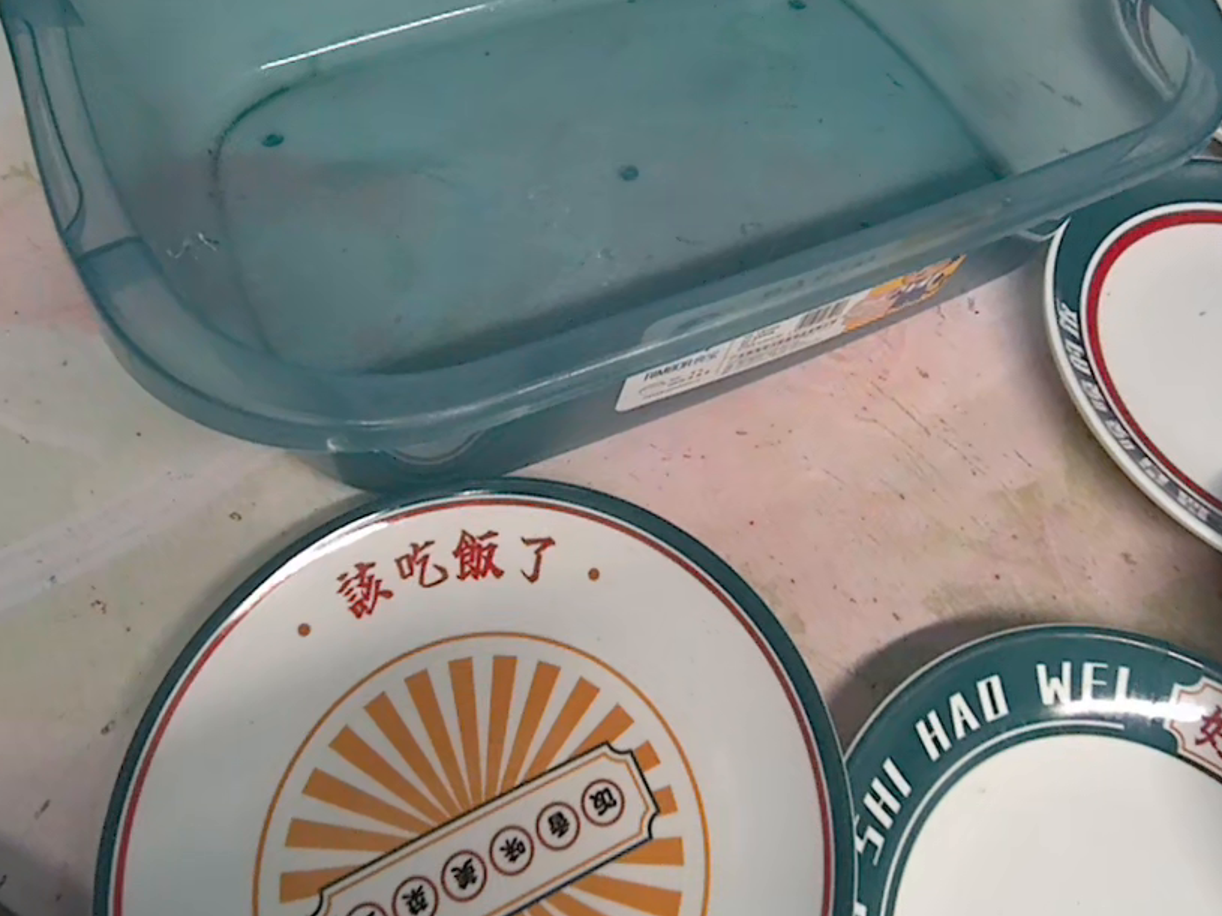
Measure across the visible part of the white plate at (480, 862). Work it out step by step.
Physical span ≈ 18.1 cm
Edge pixels: (99, 871), (851, 864)
Apparent span = √((851 − 99)² + (871 − 864)²) = 752 px
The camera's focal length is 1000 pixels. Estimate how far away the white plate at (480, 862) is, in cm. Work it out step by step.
Distance from the camera = focal length × physical span ÷ apparent span = 1000 × 18.1 ÷ 752 = 24.1 cm
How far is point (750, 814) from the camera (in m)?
0.264
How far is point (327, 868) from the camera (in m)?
0.257
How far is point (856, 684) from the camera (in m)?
0.299
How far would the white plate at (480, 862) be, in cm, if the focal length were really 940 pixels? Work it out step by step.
Distance from the camera = focal length × physical span ÷ apparent span = 940 × 18.1 ÷ 752 = 22.6 cm
